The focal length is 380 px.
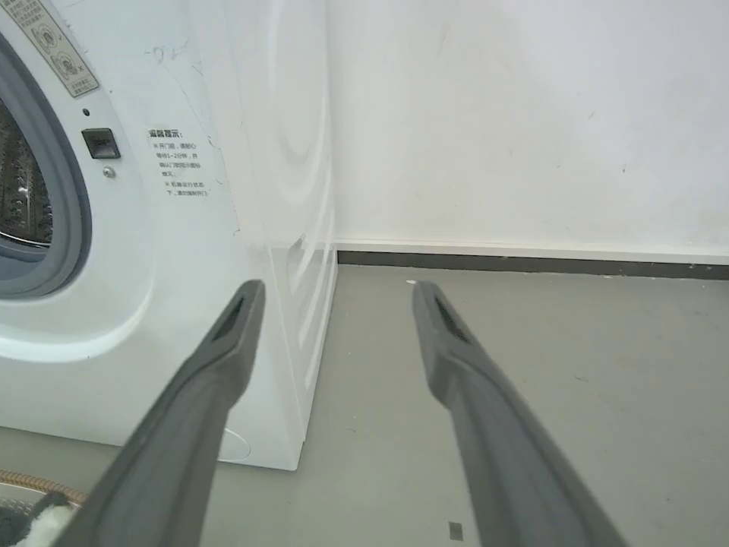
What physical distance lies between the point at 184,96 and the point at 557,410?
2.198 feet

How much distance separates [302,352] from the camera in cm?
51.4

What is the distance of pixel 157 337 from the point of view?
34.9cm

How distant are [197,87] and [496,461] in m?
0.23

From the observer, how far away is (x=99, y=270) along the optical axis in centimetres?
33.1

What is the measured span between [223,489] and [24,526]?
23.0 centimetres

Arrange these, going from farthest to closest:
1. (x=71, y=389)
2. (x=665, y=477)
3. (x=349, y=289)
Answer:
(x=349, y=289) → (x=665, y=477) → (x=71, y=389)

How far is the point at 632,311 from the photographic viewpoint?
792 mm

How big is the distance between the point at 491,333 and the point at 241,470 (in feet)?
1.67

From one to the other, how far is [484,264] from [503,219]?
0.11 meters

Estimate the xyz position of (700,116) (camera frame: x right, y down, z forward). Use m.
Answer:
(0.585, -0.273, 0.674)

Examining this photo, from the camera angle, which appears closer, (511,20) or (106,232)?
(106,232)

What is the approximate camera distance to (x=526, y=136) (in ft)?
2.34

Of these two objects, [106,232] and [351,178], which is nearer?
[106,232]

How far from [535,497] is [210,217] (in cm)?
25.6

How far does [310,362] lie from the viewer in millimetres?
581

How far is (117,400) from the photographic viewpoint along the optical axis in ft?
1.43

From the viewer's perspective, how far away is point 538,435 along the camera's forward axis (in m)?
0.07

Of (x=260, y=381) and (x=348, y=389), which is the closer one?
(x=260, y=381)

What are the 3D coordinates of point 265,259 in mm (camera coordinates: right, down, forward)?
(-90, -13, 330)

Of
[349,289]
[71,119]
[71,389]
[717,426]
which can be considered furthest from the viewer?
[349,289]

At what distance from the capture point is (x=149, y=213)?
0.859 ft

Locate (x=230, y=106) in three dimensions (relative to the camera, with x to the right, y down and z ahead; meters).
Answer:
(-0.091, -0.113, 0.243)
